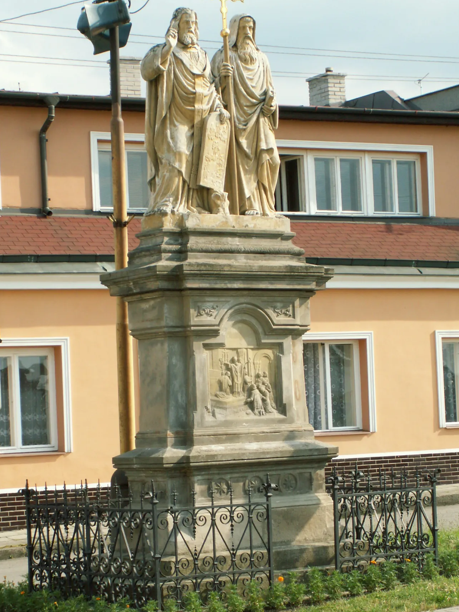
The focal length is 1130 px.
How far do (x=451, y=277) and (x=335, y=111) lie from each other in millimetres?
3837

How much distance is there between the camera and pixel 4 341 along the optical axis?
1597cm

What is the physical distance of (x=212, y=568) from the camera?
8.80 metres

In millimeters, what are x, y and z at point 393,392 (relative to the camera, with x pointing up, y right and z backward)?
(-1424, 2704, -18570)

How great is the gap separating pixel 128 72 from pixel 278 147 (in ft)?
12.3

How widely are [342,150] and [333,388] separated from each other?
4.84 meters

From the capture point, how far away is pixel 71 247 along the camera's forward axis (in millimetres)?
16864

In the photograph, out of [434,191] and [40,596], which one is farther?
[434,191]

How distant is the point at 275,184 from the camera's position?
1047 cm

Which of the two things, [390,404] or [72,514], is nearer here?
[72,514]

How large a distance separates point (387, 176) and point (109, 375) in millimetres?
7464

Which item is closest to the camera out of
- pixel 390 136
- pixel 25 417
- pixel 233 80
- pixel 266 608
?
pixel 266 608

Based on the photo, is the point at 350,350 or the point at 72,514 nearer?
the point at 72,514

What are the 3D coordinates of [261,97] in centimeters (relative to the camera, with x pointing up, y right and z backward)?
(191, 29, -1038)

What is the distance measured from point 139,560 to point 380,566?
2.15 m

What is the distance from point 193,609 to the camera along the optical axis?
819cm

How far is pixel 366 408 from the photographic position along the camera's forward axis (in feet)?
60.6

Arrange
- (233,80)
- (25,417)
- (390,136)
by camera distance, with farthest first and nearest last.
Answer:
1. (390,136)
2. (25,417)
3. (233,80)

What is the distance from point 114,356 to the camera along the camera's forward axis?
16.8m

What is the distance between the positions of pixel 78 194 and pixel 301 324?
9.19 metres

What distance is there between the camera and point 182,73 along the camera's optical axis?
9.98 m

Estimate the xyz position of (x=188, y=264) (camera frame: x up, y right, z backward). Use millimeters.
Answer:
(345, -343, -9360)

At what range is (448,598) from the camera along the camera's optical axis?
855cm
